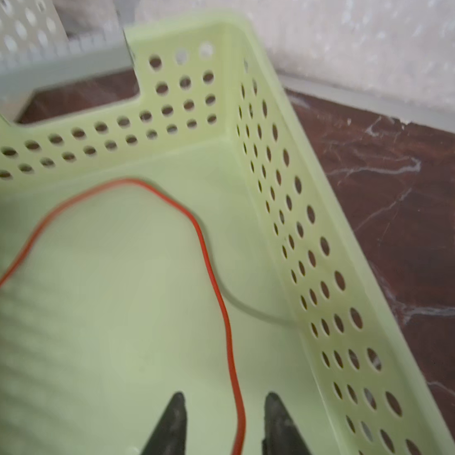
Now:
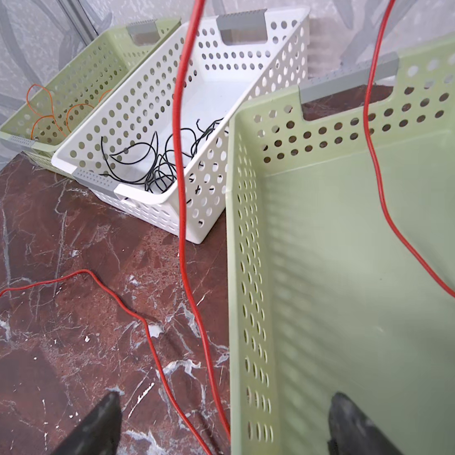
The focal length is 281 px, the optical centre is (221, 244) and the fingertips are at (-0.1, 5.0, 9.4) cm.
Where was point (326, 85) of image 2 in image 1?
[23, 75]
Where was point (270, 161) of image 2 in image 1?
out of view
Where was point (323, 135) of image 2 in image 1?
[60, 145]
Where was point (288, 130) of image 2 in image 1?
out of view
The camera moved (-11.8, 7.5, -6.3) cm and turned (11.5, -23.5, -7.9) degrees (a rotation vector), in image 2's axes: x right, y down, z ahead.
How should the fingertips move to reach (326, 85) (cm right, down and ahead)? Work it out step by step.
In image 1: (23, 75)
Lens distortion: small
Without the rotation = (23, 75) rotated by (-11.5, 23.5, 7.9) degrees = (187, 150)
Disparity in x = 187 - 326 = -139 px
Pixels from centre = 187 - 221 = -34 px
Depth = (focal length · move right - pixels from centre · move ahead) / disparity = (281 · (-11.8) - (-34) · (-6.3)) / (-139) = (-3315.8 - 214.2) / (-139) = -3530 / (-139) = 25.4 cm
Right of the camera ≈ 9.5 cm
Down from the camera ≈ -13.5 cm
From the fingertips = (right, down, depth) - fingertips = (9.5, -13.5, 25.4) - (-0.1, 5.0, 9.4) = (9.6, -18.5, 16.0) cm
Between the fingers? no
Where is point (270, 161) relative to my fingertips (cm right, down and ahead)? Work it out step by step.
In image 1: out of view, so can't triangulate
Estimated depth ≈ 30.8 cm
Right of the camera ≈ 5.3 cm
Down from the camera ≈ -8.6 cm
From the fingertips = (right, down, depth) - fingertips = (5.3, -8.6, 30.8) - (-0.1, 5.0, 9.4) = (5.4, -13.6, 21.4) cm
Between the fingers? no
